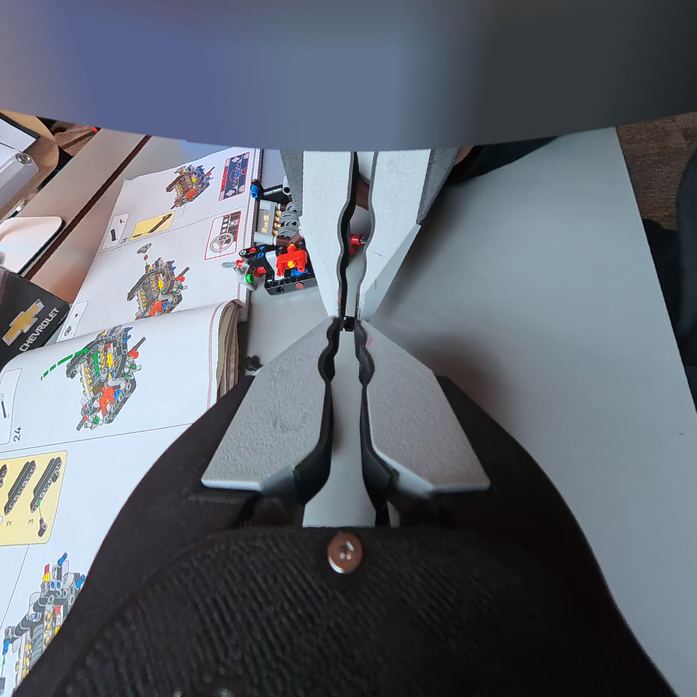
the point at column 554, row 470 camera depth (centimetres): 13.7
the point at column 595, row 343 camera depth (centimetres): 15.9
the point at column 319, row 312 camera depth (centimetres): 21.5
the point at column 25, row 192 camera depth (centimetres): 33.3
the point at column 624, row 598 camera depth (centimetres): 11.3
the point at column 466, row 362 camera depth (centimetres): 17.2
